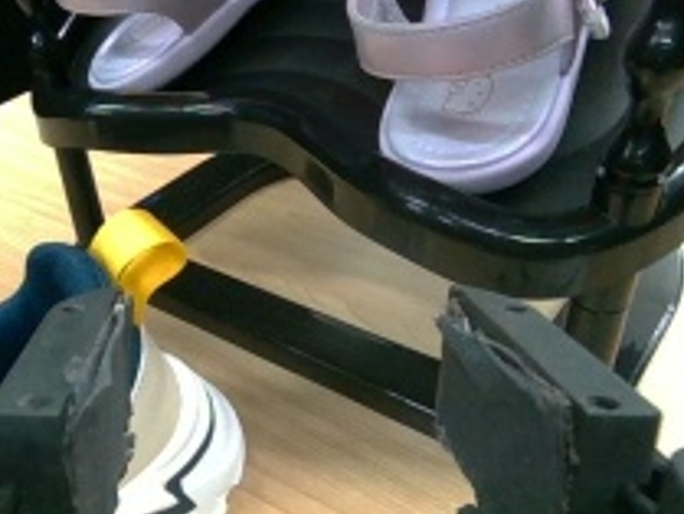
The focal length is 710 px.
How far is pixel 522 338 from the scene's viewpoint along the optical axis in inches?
3.53

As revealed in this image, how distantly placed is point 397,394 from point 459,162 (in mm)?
104

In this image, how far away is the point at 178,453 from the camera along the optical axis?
22.1cm

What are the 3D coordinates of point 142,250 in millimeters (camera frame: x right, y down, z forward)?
(-59, -2, 204)

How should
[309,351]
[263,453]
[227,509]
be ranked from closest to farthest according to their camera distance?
1. [227,509]
2. [263,453]
3. [309,351]

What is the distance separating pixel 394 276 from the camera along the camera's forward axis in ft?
1.179

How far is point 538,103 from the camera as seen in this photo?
0.215 metres

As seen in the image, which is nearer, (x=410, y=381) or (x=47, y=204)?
(x=410, y=381)

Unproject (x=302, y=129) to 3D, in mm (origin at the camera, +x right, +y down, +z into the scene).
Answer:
(-14, -43, 246)

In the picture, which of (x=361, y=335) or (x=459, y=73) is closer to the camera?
(x=459, y=73)

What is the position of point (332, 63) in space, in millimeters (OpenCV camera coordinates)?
(-5, -72, 274)

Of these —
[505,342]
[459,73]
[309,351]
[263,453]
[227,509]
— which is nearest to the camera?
[505,342]

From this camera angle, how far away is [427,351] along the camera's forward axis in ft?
1.034

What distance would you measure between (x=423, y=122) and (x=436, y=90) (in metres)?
0.011

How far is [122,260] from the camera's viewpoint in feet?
0.662

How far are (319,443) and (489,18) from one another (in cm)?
16.4

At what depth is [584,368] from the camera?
0.083m

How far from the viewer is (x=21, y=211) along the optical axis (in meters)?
0.425

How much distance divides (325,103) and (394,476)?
0.137 m

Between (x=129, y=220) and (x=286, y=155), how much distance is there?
0.067 meters

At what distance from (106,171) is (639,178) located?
358 mm

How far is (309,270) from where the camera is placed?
1.196 ft

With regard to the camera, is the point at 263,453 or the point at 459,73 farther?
the point at 263,453
